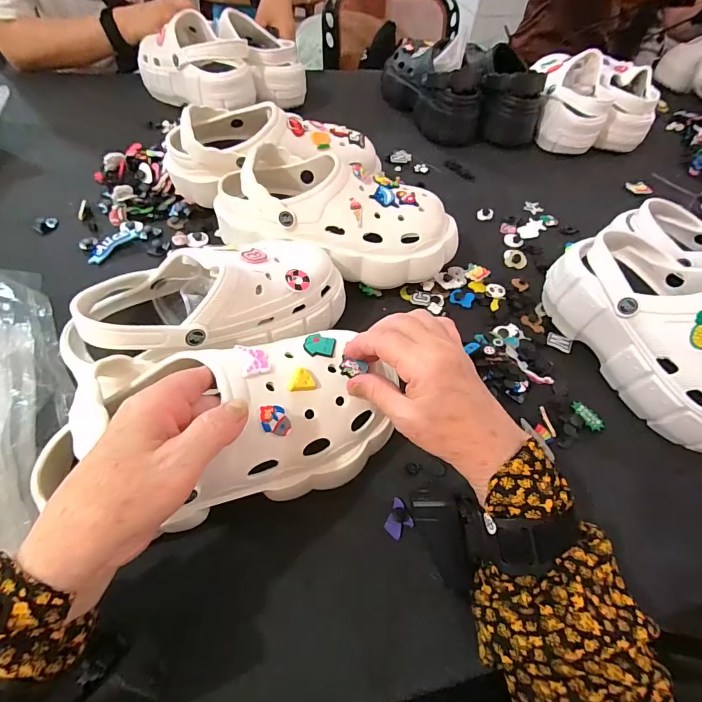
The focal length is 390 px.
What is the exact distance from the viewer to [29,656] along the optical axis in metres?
0.17

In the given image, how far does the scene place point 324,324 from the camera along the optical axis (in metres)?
0.40

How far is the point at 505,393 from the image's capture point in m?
0.40

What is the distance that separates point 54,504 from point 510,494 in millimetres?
242

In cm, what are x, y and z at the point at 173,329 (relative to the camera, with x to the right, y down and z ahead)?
(-13.7, -1.6, 30.0)

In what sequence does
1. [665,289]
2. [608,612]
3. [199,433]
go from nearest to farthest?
[199,433] < [608,612] < [665,289]

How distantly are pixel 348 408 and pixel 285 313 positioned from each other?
0.12 meters

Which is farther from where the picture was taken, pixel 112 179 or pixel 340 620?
pixel 112 179

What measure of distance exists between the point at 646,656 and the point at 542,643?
7.1 centimetres

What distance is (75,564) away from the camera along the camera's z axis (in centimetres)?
17.2

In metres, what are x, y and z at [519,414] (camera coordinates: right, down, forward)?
(0.166, 0.063, 0.385)

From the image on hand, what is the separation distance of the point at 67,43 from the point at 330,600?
1042 millimetres

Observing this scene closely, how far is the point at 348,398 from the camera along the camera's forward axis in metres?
0.31

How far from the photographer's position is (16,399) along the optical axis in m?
0.33

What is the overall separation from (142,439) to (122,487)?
0.02m

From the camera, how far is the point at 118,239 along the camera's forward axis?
1.550ft

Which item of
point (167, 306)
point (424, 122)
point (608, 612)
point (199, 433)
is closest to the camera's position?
point (199, 433)

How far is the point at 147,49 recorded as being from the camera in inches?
25.02

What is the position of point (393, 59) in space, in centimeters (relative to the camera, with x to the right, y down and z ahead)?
(8.2, -56.9, 76.1)

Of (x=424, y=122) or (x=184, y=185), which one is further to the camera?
(x=424, y=122)

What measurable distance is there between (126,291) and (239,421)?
0.18m

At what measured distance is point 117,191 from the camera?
1.699ft

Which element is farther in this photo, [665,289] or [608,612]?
[665,289]
